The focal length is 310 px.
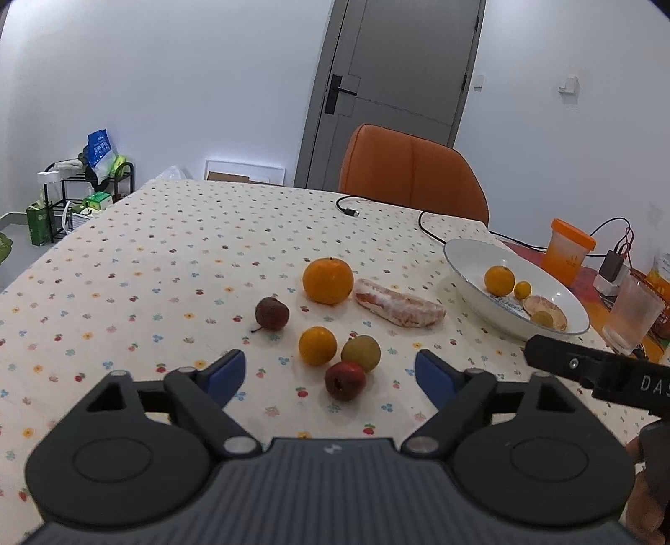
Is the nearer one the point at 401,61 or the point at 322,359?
the point at 322,359

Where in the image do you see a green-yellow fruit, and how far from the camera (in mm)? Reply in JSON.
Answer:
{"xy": [361, 353], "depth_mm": 194}

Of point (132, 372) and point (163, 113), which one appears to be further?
point (163, 113)

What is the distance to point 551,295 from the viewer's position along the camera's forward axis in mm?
351

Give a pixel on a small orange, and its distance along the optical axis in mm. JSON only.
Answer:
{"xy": [317, 345], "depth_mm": 197}

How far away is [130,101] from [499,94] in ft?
6.70

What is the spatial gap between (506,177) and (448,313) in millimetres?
1270

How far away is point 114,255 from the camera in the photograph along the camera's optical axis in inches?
10.09

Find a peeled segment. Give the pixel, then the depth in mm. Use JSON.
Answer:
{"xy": [400, 308], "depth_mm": 257}

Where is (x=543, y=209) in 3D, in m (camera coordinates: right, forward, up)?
(0.835, 1.010, 0.279)

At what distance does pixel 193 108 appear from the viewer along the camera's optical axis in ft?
4.66

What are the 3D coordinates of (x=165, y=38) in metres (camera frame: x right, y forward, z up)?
(-0.937, 1.159, 1.353)

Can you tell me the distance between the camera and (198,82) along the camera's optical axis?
1347 millimetres

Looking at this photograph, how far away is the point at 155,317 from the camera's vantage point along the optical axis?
20.4 centimetres

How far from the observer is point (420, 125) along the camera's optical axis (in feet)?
5.33

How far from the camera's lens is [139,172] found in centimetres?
153.8

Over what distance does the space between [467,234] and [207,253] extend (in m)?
0.48

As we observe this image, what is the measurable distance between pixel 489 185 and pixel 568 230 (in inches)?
41.55

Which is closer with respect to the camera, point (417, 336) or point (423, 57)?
point (417, 336)

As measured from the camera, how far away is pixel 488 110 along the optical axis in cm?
134.2
